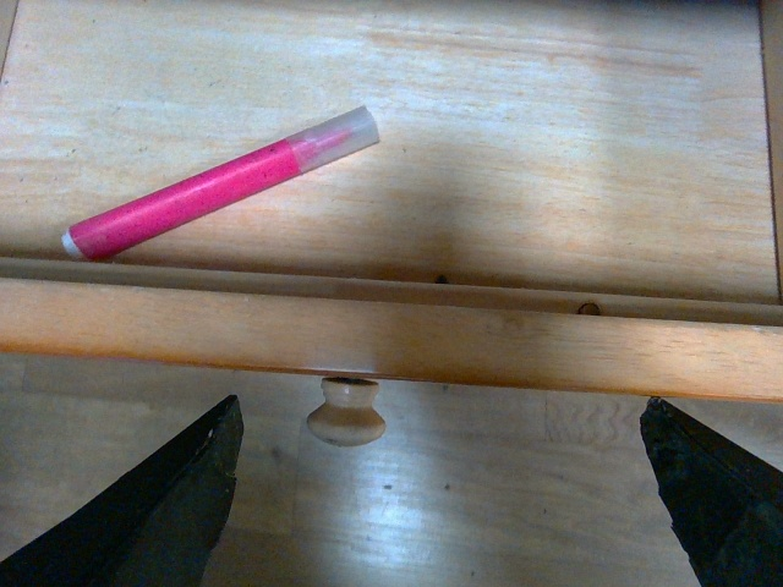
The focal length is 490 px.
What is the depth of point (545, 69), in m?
0.216
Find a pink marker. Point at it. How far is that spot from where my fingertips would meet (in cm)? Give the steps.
Where the fingertips would meet: pixel (430, 409), depth ≈ 10.0 cm
Pink marker: pixel (104, 235), depth ≈ 19.8 cm
Ahead = object depth − fingertip depth = 19.8 − 10.0 = 9.8 cm
Right of the fingertips ≈ -12.5 cm
Down from the fingertips ≈ -4.9 cm
Distance = √(ahead² + right² + down²) = √(9.8² + (-12.5)² + (-4.9)²) = 16.6 cm
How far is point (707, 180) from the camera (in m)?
0.207
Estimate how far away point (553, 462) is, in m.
0.474
